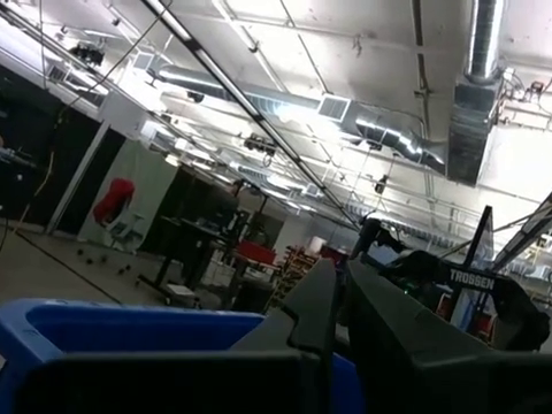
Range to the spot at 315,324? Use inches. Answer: 2.6 in
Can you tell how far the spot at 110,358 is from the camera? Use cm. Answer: 3.6 cm
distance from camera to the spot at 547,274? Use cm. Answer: 457.5 cm
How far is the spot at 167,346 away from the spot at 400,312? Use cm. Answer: 39.3 cm
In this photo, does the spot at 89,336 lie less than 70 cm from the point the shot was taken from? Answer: yep
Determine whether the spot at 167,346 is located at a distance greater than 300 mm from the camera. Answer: yep
